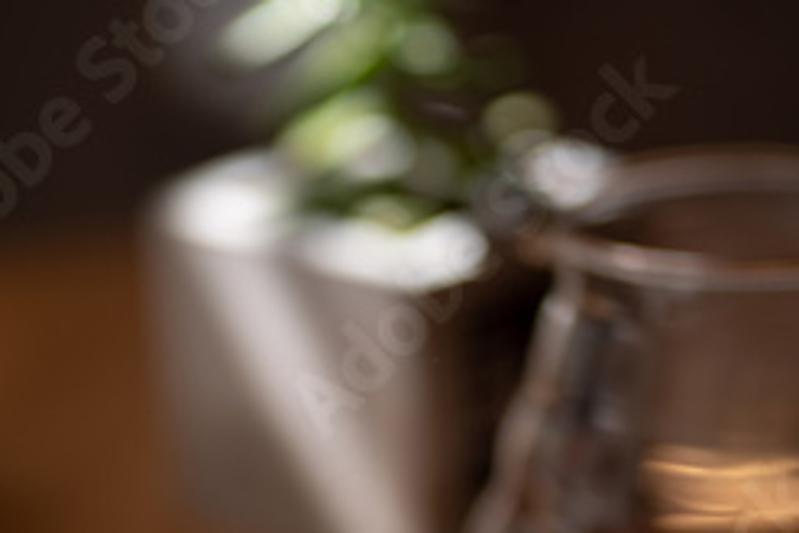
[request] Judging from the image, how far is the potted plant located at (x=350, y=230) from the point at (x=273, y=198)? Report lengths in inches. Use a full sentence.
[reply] The straight-line distance between the potted plant located at (x=350, y=230) and the point at (x=273, y=198) is 1.5 in.
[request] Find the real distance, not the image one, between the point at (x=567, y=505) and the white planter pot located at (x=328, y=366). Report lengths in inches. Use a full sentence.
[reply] A string stretched from the point at (x=567, y=505) to the white planter pot located at (x=328, y=366) would measure 3.7 in.
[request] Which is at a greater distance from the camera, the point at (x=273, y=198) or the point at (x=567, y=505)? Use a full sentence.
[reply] Of the point at (x=273, y=198) and the point at (x=567, y=505), the more distant from the viewpoint is the point at (x=273, y=198).
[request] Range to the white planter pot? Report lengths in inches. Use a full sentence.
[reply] The estimated depth of the white planter pot from the camera is 27.4 in.
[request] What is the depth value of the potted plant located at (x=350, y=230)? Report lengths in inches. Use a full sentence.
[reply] In camera coordinates, the potted plant located at (x=350, y=230) has a depth of 27.5 in.
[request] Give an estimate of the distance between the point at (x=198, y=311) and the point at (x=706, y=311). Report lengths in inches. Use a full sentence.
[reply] From the point at (x=198, y=311) to the point at (x=706, y=311) it is 6.9 in.
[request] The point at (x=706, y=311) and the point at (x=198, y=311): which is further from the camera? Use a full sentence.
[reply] Between the point at (x=198, y=311) and the point at (x=706, y=311), the one that lies farther from the camera is the point at (x=198, y=311).
